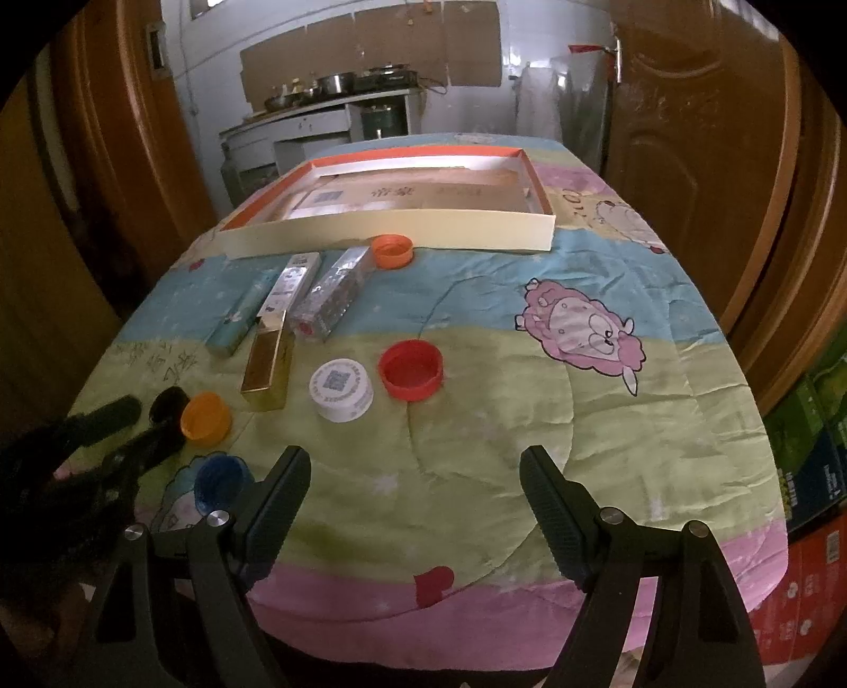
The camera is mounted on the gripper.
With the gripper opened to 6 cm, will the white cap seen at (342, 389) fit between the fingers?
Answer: yes
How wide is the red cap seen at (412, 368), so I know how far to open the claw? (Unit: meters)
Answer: 0.031
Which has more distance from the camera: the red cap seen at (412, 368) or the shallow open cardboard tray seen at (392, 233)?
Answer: shallow open cardboard tray
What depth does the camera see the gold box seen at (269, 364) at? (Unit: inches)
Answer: 6.1
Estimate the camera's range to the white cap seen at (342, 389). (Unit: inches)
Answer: 5.8
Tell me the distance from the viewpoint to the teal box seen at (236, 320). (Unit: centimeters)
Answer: 19.7
